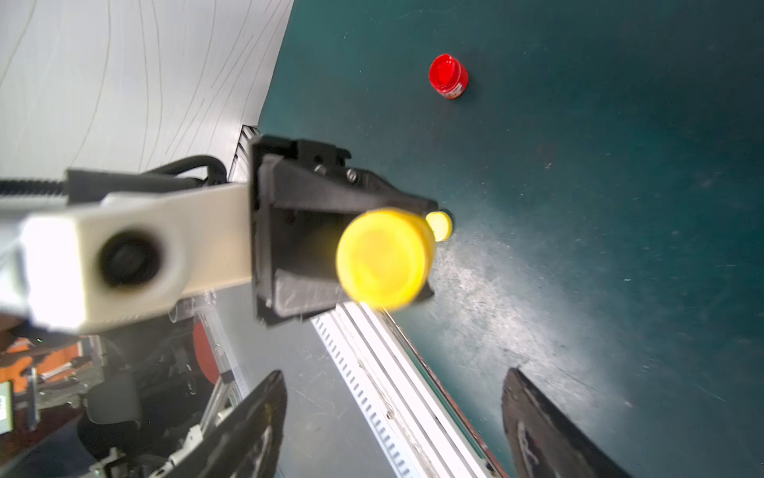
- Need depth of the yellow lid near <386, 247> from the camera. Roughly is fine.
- 0.09 m.
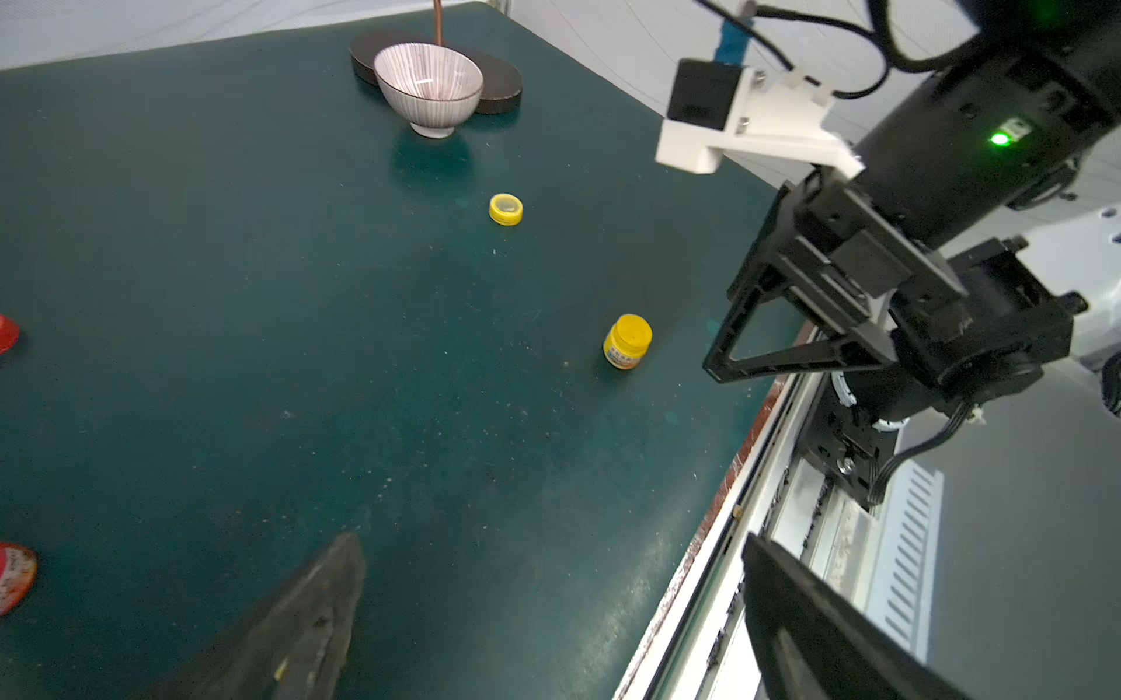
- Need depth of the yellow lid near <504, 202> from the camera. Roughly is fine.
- 0.40 m.
